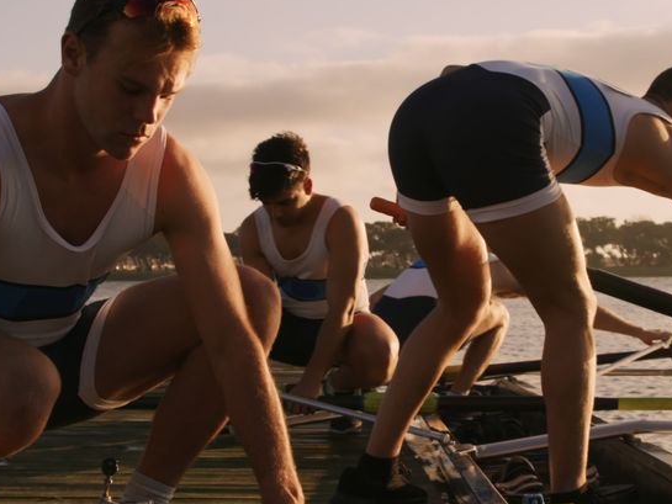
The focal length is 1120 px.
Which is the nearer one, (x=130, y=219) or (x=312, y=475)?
(x=130, y=219)

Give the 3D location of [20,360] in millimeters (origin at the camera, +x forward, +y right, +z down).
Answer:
(3150, -868, 300)

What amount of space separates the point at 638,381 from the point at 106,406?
47.1 ft

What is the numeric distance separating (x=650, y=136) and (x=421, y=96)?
0.81 m

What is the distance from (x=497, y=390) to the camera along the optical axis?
1084 cm

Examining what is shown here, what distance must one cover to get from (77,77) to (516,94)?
4.90 feet

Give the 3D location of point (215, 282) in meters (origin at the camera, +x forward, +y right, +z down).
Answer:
(3.09, -0.33, 0.08)

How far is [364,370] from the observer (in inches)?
273

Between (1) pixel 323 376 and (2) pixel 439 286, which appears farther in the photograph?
(1) pixel 323 376

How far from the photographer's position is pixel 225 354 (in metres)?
3.04

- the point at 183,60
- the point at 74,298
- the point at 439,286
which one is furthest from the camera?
the point at 439,286

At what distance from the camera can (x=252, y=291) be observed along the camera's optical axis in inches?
135

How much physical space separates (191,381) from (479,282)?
4.88 ft

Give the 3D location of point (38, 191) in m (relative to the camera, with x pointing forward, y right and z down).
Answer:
(3.05, -0.79, -0.16)

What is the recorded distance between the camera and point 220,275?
3.12 meters

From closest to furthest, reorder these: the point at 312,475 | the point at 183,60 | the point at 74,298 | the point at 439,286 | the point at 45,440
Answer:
the point at 183,60, the point at 74,298, the point at 439,286, the point at 312,475, the point at 45,440

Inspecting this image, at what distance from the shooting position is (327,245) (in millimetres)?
6728

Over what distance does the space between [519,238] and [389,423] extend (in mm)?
1114

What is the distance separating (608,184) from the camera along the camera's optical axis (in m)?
4.09

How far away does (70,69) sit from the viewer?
9.63 ft

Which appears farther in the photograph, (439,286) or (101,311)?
(439,286)

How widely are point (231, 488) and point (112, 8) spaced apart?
294cm

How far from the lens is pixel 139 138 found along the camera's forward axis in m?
2.86
